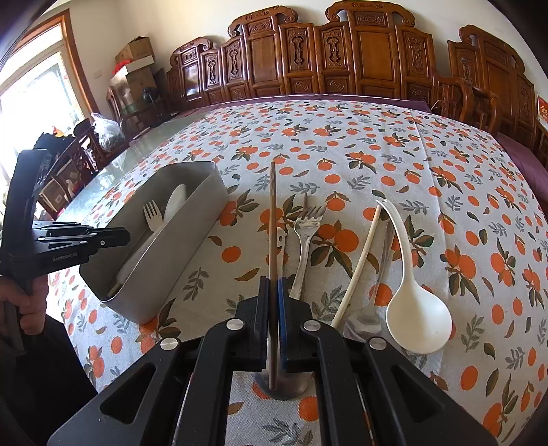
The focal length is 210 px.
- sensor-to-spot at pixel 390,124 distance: 363 mm
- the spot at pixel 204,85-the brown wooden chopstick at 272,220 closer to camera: the brown wooden chopstick at 272,220
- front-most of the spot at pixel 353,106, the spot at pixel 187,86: the spot at pixel 353,106
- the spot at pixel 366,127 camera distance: 364 mm
